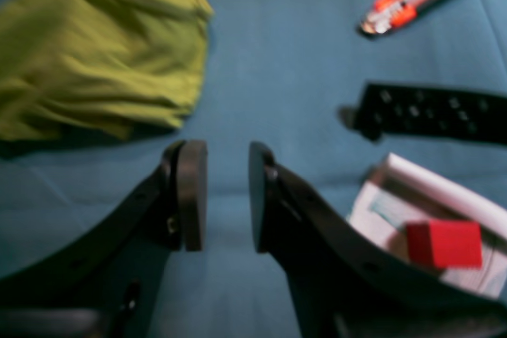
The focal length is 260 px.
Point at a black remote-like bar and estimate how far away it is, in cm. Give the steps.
Position in the image: (443, 114)
Opposite edges: (440, 136), (444, 89)
Size in the image = sqrt((444 - 440)^2 + (136 - 89)^2) = 47 px
Real size ≈ 3.7 cm
Depth = focal length * real size / size in the image = 260 * 3.7 / 47 = 20.5 cm
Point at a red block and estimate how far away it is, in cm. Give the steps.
Position in the image: (443, 242)
Opposite edges: (443, 220), (443, 269)
Size in the image = 269 - 220 = 49 px
Real size ≈ 3.2 cm
Depth = focal length * real size / size in the image = 260 * 3.2 / 49 = 17.0 cm
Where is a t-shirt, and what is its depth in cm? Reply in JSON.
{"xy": [63, 67], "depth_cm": 19.9}
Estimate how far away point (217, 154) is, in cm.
23.6
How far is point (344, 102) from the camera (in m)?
0.230
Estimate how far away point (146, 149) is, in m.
0.249
